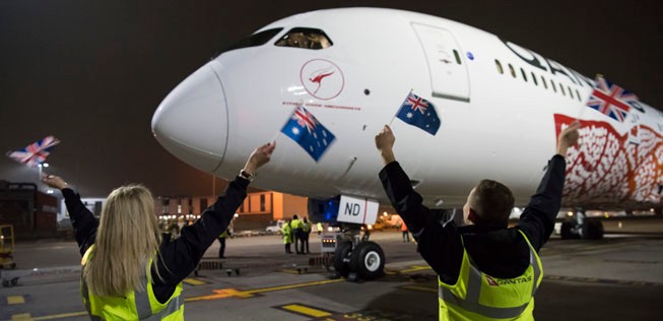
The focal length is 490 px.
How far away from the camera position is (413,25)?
850 centimetres

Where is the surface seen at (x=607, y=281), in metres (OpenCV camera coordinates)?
(4.91, 2.16, 8.79)

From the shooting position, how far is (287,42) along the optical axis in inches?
298

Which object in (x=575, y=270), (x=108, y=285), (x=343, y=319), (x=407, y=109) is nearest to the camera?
(x=108, y=285)

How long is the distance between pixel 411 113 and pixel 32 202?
45341 millimetres

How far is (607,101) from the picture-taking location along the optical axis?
1268 cm

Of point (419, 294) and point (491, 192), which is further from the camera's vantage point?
point (419, 294)

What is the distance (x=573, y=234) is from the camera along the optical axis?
843 inches

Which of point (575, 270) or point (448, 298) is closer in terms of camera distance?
point (448, 298)

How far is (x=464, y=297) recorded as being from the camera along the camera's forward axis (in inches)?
94.2

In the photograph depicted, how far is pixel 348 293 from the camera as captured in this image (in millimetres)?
7926

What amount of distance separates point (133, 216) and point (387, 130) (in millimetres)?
1396

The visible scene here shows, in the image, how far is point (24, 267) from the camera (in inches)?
597

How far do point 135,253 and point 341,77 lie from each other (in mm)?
5379

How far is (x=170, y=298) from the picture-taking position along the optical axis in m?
2.43

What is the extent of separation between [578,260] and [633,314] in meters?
6.82

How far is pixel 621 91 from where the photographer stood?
13.1 m

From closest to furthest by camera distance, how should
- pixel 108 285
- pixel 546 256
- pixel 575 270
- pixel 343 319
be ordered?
pixel 108 285 → pixel 343 319 → pixel 575 270 → pixel 546 256

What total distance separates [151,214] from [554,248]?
16624 millimetres

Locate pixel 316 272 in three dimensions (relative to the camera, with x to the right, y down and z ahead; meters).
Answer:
(-0.34, 2.52, 11.11)

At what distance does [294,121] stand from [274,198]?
45700 mm

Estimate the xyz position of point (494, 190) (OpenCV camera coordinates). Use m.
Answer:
(0.83, 0.15, 2.51)

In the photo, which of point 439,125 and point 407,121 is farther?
point 439,125
